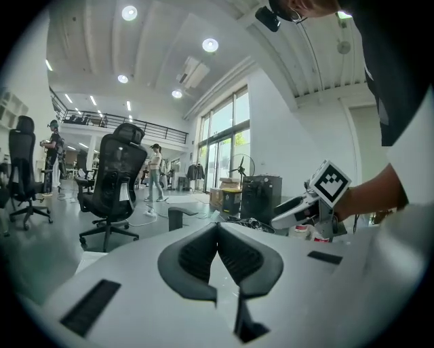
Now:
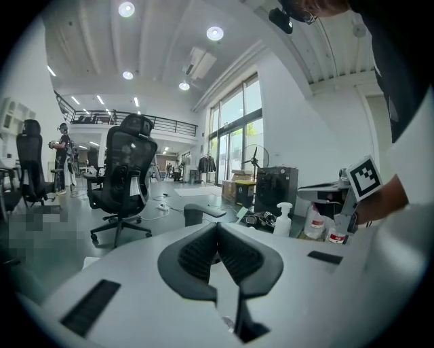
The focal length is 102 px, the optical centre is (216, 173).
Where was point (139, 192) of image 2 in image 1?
[128, 198]
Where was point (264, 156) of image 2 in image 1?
[250, 165]
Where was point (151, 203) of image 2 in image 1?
[139, 209]
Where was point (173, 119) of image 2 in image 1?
[164, 126]
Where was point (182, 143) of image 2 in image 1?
[171, 150]
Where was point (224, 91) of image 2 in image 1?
[215, 101]
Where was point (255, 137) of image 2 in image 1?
[243, 147]
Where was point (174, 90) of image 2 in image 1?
[167, 97]
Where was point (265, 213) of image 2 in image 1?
[250, 219]
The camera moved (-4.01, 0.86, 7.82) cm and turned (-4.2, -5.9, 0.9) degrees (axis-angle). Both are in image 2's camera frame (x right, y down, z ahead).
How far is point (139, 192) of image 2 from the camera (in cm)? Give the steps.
Match in image 1: (128, 198)
Lens distortion: too large to triangulate
Depth by eye ≈ 78.4 cm
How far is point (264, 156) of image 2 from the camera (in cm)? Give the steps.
Match in image 1: (250, 165)
Lens distortion: small
With the camera's turn undone = (250, 165) rotated by (4.2, 5.9, -0.9) degrees = (262, 156)
Shift in x = 262 - 264 = -2 px, too small to triangulate
Depth by eye ≈ 254.5 cm
